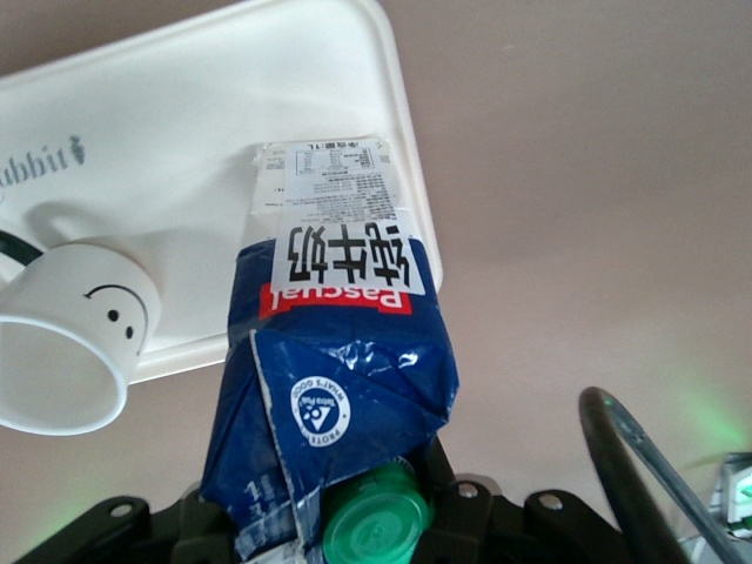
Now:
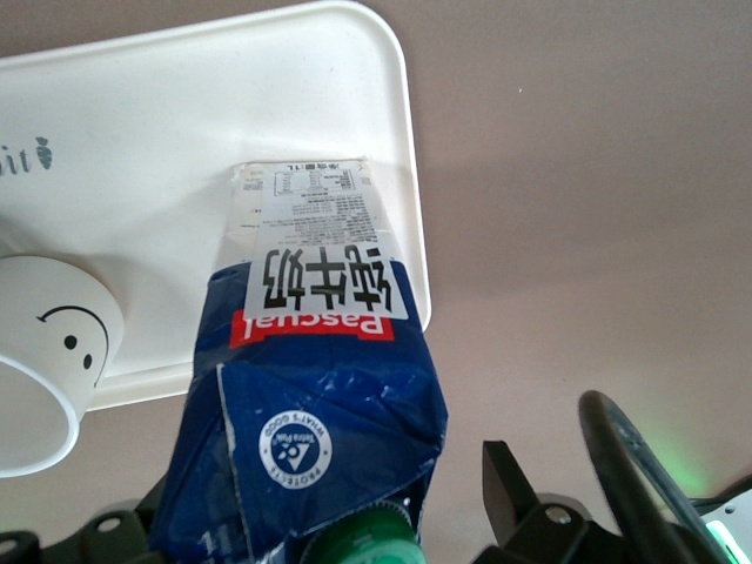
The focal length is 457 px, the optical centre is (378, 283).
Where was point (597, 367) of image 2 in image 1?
[615, 321]
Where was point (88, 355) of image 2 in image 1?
[130, 327]
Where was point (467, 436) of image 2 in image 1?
[489, 394]
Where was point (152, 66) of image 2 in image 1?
[162, 60]
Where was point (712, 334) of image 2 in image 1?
[734, 281]
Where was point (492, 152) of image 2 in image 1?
[488, 113]
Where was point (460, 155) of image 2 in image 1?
[456, 119]
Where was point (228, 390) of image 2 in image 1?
moved
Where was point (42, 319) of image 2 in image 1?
[88, 296]
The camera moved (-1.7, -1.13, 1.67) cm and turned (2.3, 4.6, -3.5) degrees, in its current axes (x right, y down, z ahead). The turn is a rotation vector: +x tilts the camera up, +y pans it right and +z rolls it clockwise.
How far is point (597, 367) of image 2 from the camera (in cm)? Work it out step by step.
Same point in image 1: (615, 321)
Lens distortion: small
Corrected for the turn = (615, 321) rotated by (-2.3, -4.6, 3.5) degrees = (568, 351)
Shift in x = 568 - 597 = -29 px
Pixels from centre = 568 - 378 = 190 px
Depth = (focal length · move right - pixels from centre · move ahead) / shift = (457 · (-1.7) - 190 · 1.67) / (-29) = (-776.9 - 317.3) / (-29) = -1094.2 / (-29) = 37.7 cm
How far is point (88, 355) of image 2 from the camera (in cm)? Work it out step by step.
Same point in image 1: (130, 327)
Lens distortion: small
Corrected for the turn = (130, 327) rotated by (-2.3, -4.6, 3.5) degrees = (76, 331)
Shift in y = 331 - 355 = -24 px
Pixels from centre = 331 - 283 = 48 px
Depth = (focal length · move down - pixels from centre · move ahead) / shift = (457 · (-1.13) - 48 · 1.67) / (-24) = (-516.41 - 80.16) / (-24) = -596.57 / (-24) = 24.9 cm
